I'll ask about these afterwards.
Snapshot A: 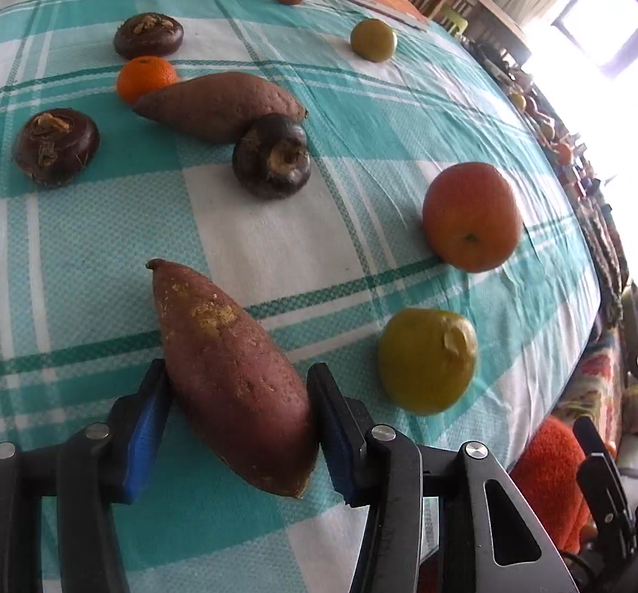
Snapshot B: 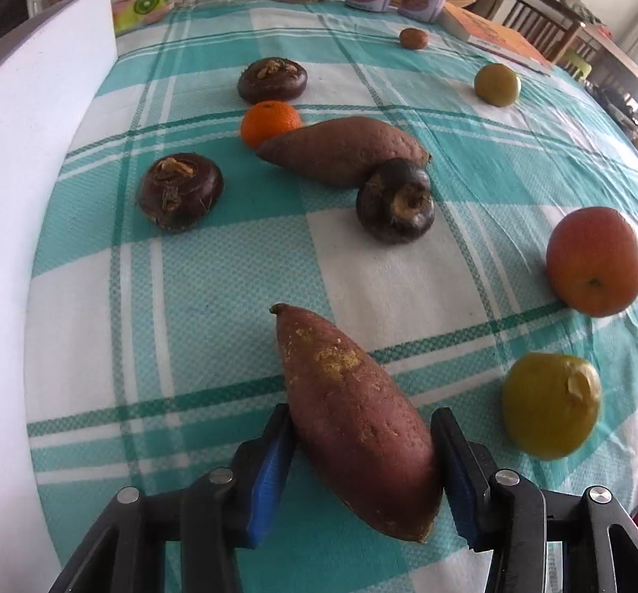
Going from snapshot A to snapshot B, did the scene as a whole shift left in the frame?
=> no
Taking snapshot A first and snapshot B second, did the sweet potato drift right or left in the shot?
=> right
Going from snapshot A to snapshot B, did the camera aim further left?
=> yes
